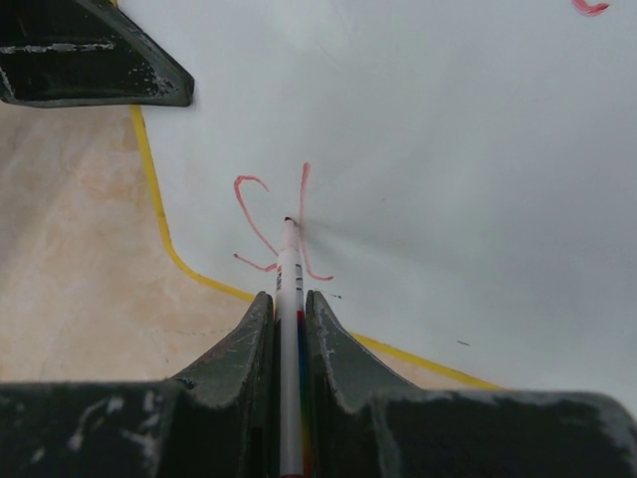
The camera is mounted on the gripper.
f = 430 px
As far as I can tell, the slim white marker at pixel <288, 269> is 15.9 centimeters from the camera.
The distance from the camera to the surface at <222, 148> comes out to 19.4 centimeters.
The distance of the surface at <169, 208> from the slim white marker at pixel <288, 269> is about 10.8 centimeters.
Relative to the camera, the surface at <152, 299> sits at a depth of 28.8 centimeters.
